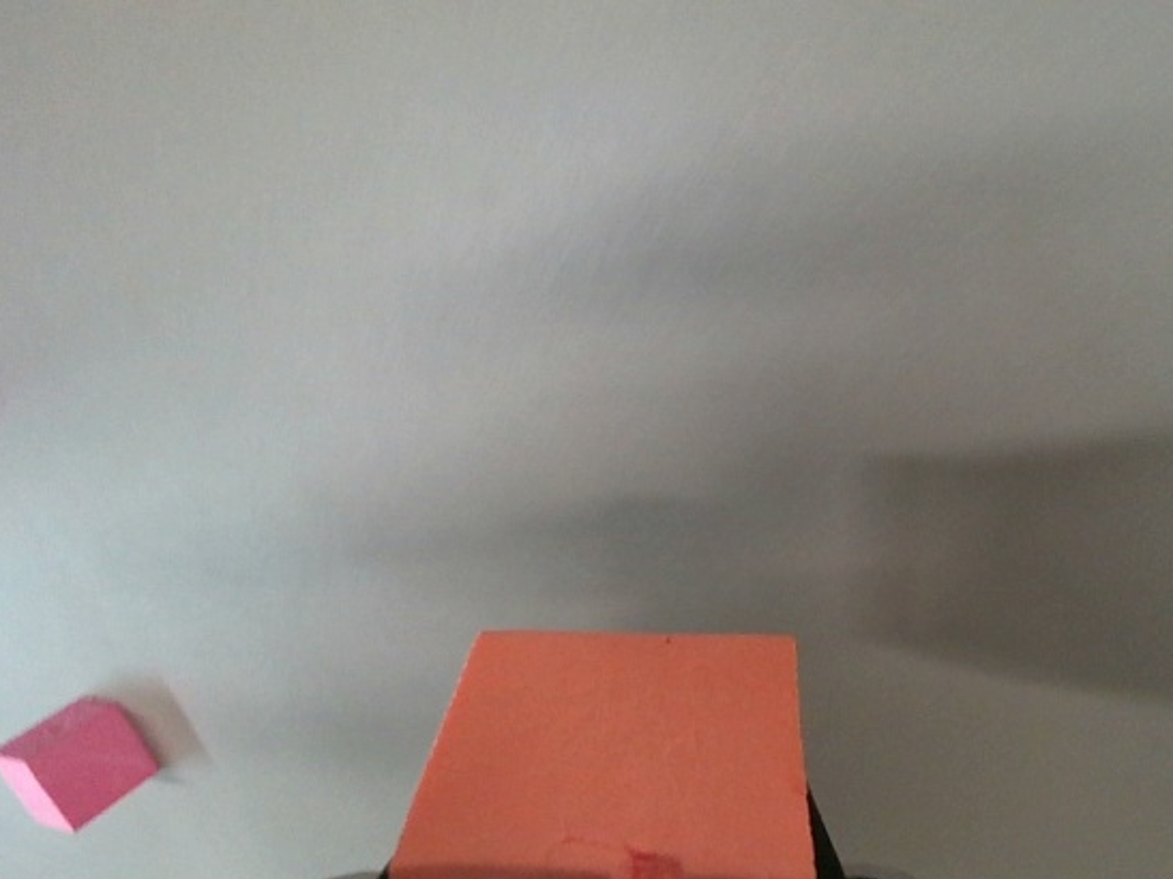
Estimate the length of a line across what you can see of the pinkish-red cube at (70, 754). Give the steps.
Physical span ~ 7.1 cm
Endpoints: (48, 719), (104, 807)
Span in the image = sqrt((104 - 48)**2 + (807 - 719)**2) = 104 px
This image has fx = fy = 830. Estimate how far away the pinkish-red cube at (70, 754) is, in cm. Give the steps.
Depth = focal length * physical span / span in the image = 830 * 7.1 / 104 = 56.7 cm
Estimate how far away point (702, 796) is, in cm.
12.5
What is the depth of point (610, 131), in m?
0.223
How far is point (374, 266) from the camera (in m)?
0.284
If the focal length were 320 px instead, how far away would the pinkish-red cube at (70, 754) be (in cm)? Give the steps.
Depth = focal length * physical span / span in the image = 320 * 7.1 / 104 = 21.8 cm
